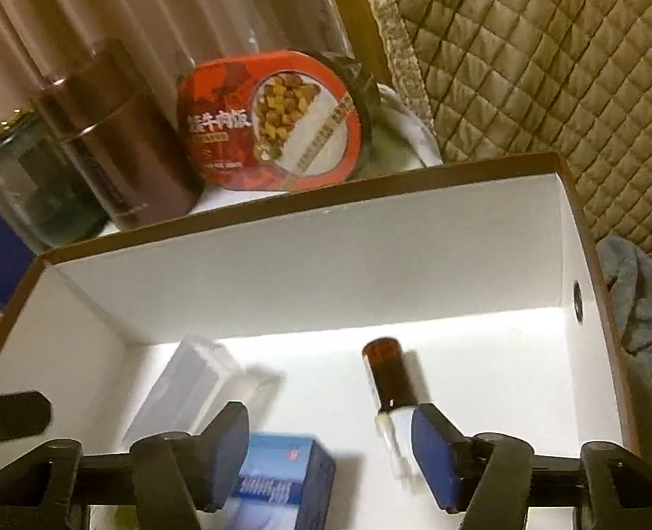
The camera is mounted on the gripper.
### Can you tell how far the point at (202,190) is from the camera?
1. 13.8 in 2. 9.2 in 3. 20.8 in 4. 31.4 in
3.

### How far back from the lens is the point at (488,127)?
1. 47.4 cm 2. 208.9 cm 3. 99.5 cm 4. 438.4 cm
1.

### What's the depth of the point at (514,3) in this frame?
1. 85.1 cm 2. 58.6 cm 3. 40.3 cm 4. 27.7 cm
3.

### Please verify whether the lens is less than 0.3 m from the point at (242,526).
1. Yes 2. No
1.

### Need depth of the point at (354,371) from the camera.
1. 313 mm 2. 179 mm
1.

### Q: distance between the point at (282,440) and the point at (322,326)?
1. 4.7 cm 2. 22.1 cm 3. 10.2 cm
3.

